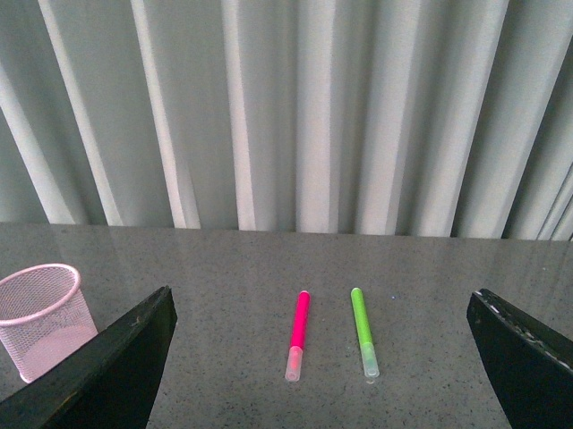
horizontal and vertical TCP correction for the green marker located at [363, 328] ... Right: 8.3 centimetres, then down: 26.2 centimetres.
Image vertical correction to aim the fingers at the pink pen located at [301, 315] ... Down.
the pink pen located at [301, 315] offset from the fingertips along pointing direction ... 25.4 centimetres.
